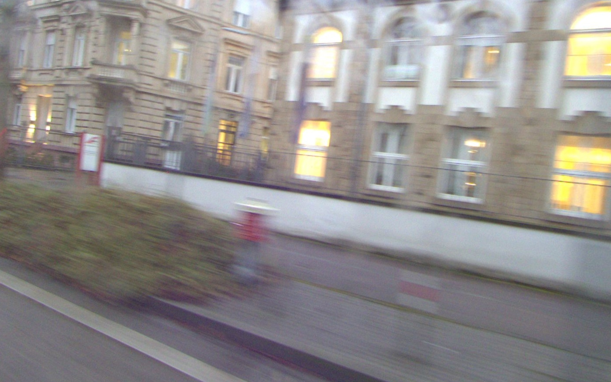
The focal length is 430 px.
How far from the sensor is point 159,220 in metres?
5.64

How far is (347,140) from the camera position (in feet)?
50.9

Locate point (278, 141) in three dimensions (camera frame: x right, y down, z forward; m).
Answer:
(-1.08, -1.86, 16.93)

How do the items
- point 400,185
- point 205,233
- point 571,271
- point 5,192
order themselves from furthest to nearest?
1. point 400,185
2. point 5,192
3. point 571,271
4. point 205,233

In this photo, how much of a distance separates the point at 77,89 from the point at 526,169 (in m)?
22.5

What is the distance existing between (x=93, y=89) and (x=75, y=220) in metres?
18.4

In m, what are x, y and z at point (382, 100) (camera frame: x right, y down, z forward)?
(2.68, -3.03, 15.07)

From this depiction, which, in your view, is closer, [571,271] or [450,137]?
[571,271]

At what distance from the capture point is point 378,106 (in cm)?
1511

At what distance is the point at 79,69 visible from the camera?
2345 cm

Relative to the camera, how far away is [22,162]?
19985 mm

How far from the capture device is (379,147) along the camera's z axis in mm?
15808

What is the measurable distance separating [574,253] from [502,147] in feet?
22.1

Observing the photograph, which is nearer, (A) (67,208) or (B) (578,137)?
(A) (67,208)

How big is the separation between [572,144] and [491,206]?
2824 mm

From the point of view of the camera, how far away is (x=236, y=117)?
26.1 meters

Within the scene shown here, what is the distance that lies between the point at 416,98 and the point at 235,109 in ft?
45.8

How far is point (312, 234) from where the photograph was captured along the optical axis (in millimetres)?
9346

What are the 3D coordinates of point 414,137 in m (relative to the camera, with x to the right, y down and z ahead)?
(3.62, -1.70, 14.46)

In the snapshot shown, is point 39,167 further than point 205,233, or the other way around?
point 39,167

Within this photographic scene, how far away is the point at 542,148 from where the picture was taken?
1263cm

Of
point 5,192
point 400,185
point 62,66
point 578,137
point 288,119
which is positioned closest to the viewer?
point 5,192

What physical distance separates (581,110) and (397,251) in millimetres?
7751
